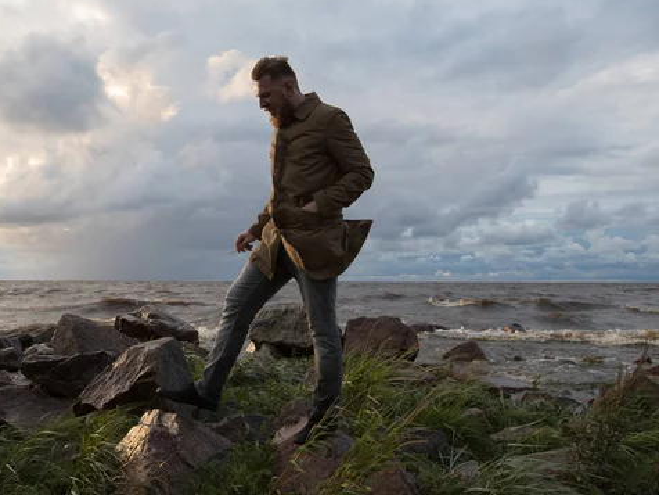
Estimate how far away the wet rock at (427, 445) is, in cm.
437.5
